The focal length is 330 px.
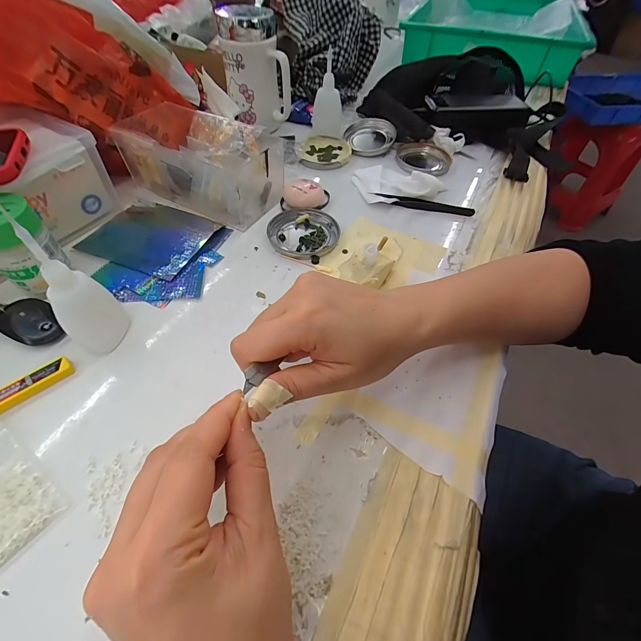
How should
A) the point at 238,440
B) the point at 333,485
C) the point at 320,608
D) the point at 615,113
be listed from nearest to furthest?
the point at 238,440 < the point at 320,608 < the point at 333,485 < the point at 615,113

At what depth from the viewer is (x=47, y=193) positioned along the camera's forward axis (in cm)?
31.6

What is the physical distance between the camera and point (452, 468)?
22.6 cm

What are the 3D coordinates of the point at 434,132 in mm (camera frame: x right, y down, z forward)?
(171, -281, 492)

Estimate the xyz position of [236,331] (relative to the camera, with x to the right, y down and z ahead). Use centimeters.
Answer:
(-7.4, 1.0, 29.0)

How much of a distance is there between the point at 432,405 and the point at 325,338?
127mm

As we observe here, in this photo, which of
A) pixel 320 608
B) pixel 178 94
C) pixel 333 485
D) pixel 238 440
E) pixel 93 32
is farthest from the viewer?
pixel 178 94

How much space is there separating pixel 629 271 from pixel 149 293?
1.351 feet

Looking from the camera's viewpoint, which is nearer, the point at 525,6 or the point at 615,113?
the point at 525,6

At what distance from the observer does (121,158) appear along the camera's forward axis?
0.391 meters

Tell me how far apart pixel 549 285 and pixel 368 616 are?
256mm

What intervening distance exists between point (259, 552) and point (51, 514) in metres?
0.158

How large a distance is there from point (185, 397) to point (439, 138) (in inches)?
19.78

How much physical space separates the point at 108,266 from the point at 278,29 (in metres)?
0.534

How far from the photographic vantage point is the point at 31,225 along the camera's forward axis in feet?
0.892

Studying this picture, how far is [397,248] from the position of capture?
315 mm

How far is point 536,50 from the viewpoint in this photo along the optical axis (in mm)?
610

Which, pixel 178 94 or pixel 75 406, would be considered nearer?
pixel 75 406

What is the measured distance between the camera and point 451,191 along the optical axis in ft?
1.452

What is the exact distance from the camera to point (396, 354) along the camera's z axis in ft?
0.679

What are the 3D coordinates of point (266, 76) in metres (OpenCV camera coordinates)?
(-0.075, -0.342, 0.462)

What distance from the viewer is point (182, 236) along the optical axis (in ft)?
1.163

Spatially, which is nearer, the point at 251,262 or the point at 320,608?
the point at 320,608
